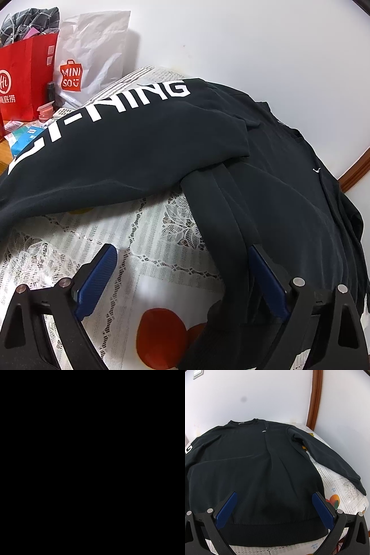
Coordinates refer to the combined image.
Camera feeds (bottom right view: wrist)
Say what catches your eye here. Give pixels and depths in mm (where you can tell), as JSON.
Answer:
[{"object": "matt black cotton-like sweatshirt", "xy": [244, 469], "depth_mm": 246}, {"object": "lace-covered table", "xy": [342, 490]}]

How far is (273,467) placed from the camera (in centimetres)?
26.1

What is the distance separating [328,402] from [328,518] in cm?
68.6

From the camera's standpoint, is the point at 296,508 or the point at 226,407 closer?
the point at 296,508

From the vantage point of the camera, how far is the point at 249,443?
35.5cm

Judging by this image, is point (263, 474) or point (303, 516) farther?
point (263, 474)

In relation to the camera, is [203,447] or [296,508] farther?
[203,447]

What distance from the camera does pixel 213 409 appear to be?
369 mm

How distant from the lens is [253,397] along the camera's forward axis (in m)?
0.420

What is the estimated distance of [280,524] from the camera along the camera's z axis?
158 millimetres

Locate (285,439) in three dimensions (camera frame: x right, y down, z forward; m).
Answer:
(0.034, -0.101, 0.383)

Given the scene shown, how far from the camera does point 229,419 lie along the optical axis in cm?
47.2

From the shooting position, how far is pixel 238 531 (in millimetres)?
133

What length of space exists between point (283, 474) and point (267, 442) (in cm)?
17.5

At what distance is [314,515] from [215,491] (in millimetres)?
263

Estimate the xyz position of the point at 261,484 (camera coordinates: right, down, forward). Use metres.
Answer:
(-0.040, 0.057, 0.219)

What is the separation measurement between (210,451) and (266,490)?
32.6 centimetres

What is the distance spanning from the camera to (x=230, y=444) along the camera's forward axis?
34.9 cm
